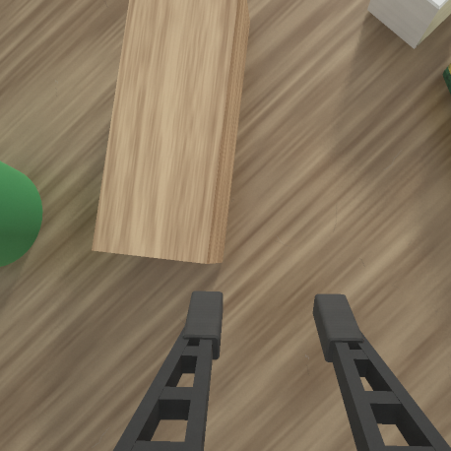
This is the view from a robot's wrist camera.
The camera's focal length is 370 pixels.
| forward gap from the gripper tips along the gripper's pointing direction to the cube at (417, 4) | 10.4cm |
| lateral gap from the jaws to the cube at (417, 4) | Right 7.4cm |
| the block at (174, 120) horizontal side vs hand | Left |
